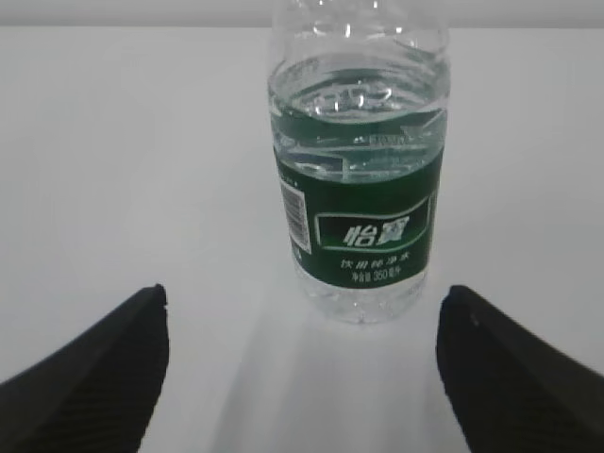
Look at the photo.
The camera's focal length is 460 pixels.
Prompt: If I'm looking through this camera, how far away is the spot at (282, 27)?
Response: It's 48.1 centimeters away.

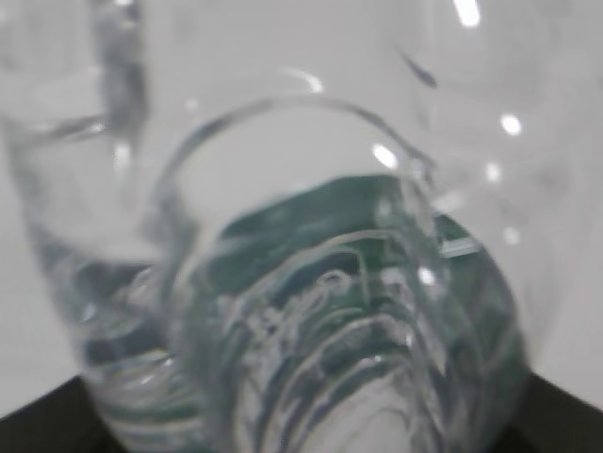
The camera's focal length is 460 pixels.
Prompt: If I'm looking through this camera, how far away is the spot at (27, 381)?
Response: It's 29.5 centimeters away.

